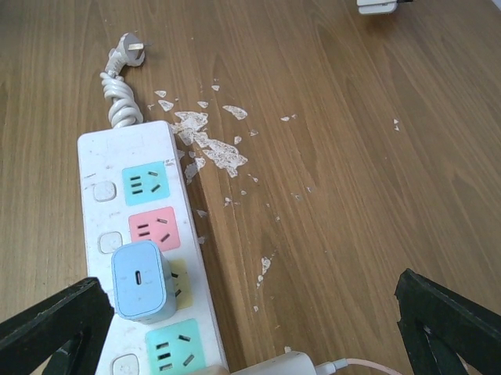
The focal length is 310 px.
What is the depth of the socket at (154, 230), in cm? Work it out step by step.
Actual size ≈ 3.4 cm
Opposite edges: (131, 236), (177, 226)
Apparent size = √((177 - 131)² + (236 - 226)²) = 47 px
Distance = focal length · actual size / apparent size = 310 · 3.4 / 47 = 22.4 cm
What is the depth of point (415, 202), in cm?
29.3
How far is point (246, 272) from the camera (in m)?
0.249
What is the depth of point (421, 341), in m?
0.084
